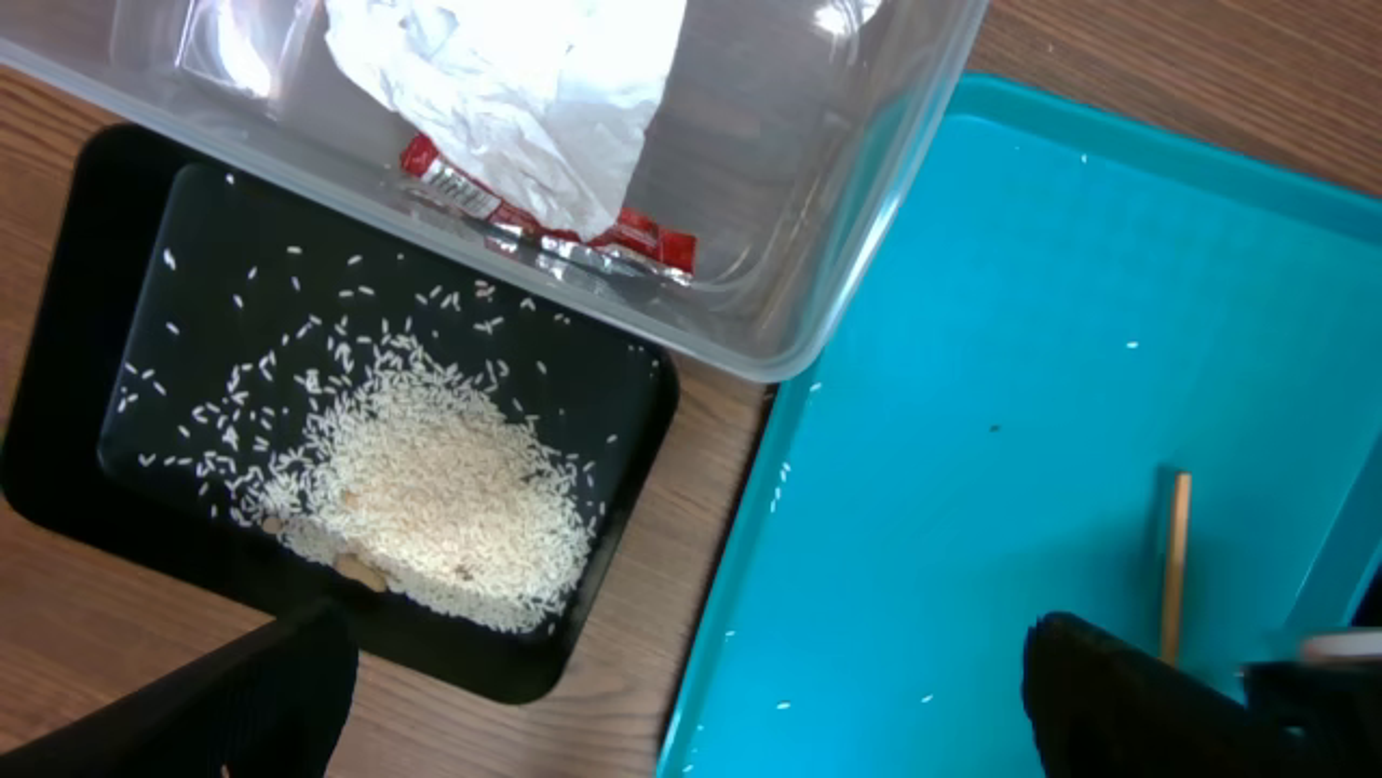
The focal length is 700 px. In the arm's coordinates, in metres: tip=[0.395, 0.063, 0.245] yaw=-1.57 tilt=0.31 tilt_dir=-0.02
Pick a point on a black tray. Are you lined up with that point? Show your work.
Black tray: pixel (141, 519)
Where the gripper would land: (687, 387)
Offset right in the image ~ -0.272 m
Offset up in the image ~ -0.070 m
Image right, in the arm's axes = (cos(yaw), sin(yaw)) = (cos(-1.57), sin(-1.57)) = (0.001, -1.000)
Image up, in the arm's axes = (-sin(yaw), cos(yaw)) = (1.000, 0.001)
Move = offset right * image right + offset up * image up = -0.272 * (0.001, -1.000) + (-0.070) * (1.000, 0.001) = (-0.070, 0.272) m
New position = tip + move = (0.395, 0.063) + (-0.070, 0.272) = (0.325, 0.335) m
Distance to move = sqrt((-0.070)**2 + 0.272**2) = 0.281 m
Lined up (within 0.02 m)? 0.281 >= 0.02, so no
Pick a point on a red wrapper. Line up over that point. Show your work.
Red wrapper: pixel (635, 240)
Where the gripper would land: (687, 387)
Offset right in the image ~ -0.022 m
Offset up in the image ~ 0.066 m
Image right, in the arm's axes = (cos(yaw), sin(yaw)) = (cos(-1.57), sin(-1.57)) = (0.001, -1.000)
Image up, in the arm's axes = (-sin(yaw), cos(yaw)) = (1.000, 0.001)
Move = offset right * image right + offset up * image up = -0.022 * (0.001, -1.000) + 0.066 * (1.000, 0.001) = (0.066, 0.022) m
New position = tip + move = (0.395, 0.063) + (0.066, 0.022) = (0.461, 0.085) m
Distance to move = sqrt(0.066**2 + 0.022**2) = 0.070 m
Lined up before moving (within 0.02 m)? 0.070 >= 0.02, so no
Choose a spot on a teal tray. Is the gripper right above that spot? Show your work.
Teal tray: pixel (1110, 333)
Where the gripper would land: (687, 387)
Offset right in the image ~ 0.201 m
Offset up in the image ~ 0.029 m
Image right, in the arm's axes = (cos(yaw), sin(yaw)) = (cos(-1.57), sin(-1.57)) = (0.001, -1.000)
Image up, in the arm's axes = (-sin(yaw), cos(yaw)) = (1.000, 0.001)
Move = offset right * image right + offset up * image up = 0.201 * (0.001, -1.000) + 0.029 * (1.000, 0.001) = (0.029, -0.201) m
New position = tip + move = (0.395, 0.063) + (0.029, -0.201) = (0.424, -0.138) m
Distance to move = sqrt(0.029**2 + (-0.201)**2) = 0.203 m
Lined up (within 0.02 m)? 0.203 >= 0.02, so no
